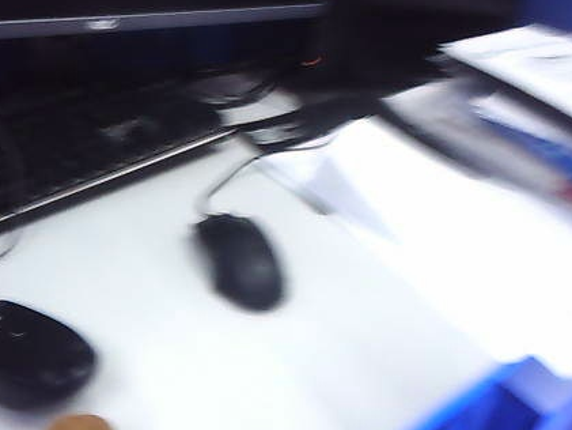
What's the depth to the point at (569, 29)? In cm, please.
Looks like 93.9 centimeters.

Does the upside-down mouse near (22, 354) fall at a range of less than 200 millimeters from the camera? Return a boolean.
False

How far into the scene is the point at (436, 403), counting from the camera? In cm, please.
It's roughly 45.7 centimeters from the lens.

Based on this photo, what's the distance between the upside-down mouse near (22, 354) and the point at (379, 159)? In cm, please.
They're about 49.0 centimeters apart.

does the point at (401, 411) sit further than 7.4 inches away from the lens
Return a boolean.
True

